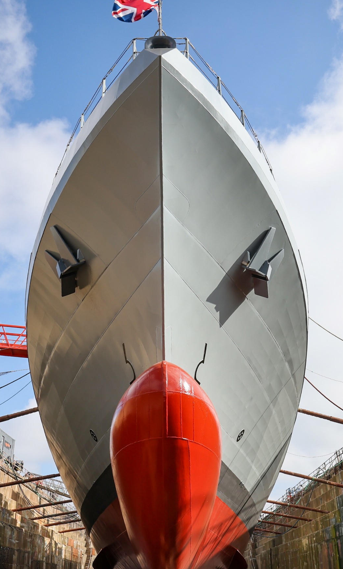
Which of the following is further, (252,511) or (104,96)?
(252,511)

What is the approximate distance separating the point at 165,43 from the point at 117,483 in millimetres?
4202

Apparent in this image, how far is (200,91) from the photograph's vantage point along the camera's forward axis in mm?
4547

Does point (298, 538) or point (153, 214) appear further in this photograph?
point (298, 538)

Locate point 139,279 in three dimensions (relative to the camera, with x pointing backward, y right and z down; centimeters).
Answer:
(-467, -33, -5)

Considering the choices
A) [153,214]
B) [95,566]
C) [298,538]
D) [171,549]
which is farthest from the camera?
[298,538]

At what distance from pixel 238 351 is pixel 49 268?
243 cm

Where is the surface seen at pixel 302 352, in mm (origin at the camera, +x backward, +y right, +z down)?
(-6542, 1865, 967)

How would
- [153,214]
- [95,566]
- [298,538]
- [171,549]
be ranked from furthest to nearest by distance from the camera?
[298,538] > [95,566] > [153,214] > [171,549]

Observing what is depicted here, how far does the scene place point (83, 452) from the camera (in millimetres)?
5802

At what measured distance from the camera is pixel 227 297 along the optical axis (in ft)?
16.3

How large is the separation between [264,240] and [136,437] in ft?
8.38

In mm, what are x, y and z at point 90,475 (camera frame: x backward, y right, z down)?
(-5813, -1033, 2450)

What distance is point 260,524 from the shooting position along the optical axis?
24505mm

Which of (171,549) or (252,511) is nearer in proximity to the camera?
(171,549)

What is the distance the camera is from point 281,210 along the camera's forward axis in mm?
5533

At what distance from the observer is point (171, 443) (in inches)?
142

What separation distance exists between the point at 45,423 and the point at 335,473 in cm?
1274

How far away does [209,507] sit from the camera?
3998 mm

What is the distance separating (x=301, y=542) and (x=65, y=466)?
12.2 m

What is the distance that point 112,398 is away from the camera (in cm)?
502

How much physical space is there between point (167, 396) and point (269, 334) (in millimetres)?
2224

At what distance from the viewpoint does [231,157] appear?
15.7 feet
